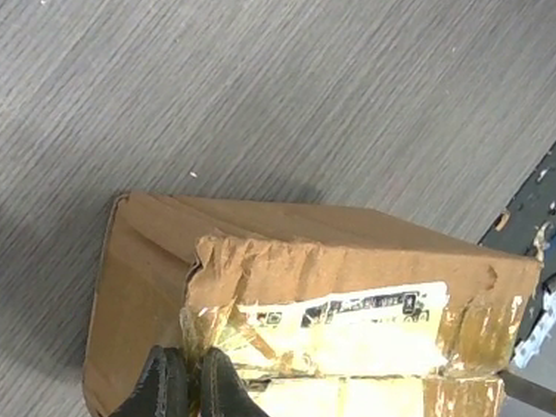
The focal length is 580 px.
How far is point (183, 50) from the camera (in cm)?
20.2
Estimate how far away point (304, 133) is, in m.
0.240
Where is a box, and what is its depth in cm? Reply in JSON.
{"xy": [367, 316], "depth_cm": 15.7}
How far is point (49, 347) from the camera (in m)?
0.216
